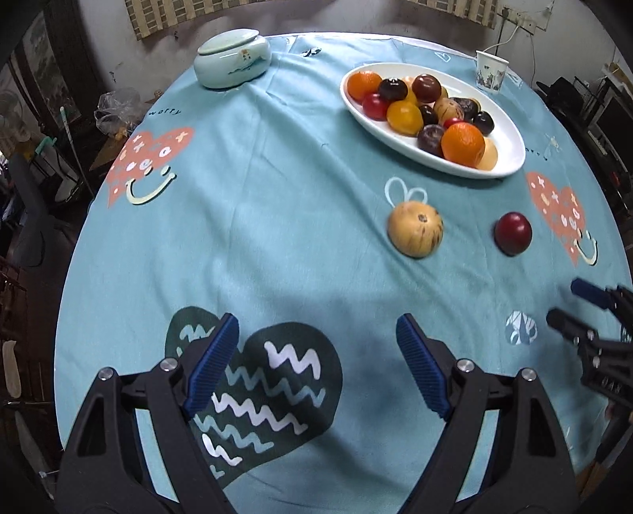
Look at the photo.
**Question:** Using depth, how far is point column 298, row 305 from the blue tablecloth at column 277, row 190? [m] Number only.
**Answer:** 0.107

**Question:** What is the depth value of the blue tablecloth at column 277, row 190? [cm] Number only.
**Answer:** 21.7

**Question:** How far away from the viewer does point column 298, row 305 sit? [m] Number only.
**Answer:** 0.172

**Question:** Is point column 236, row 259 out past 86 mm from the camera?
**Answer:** Yes

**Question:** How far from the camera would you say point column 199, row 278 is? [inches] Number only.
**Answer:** 7.1

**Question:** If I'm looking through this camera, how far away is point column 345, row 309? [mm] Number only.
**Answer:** 170

